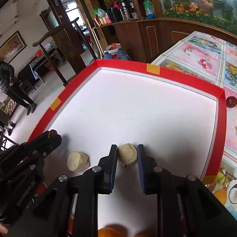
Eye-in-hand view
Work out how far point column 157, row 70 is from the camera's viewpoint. 16.9cm
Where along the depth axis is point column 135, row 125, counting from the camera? 14.7cm
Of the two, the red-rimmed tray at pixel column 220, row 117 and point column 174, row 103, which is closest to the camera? the red-rimmed tray at pixel column 220, row 117
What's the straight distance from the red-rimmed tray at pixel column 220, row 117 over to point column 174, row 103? 7.2cm
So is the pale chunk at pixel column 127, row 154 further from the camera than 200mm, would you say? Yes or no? no
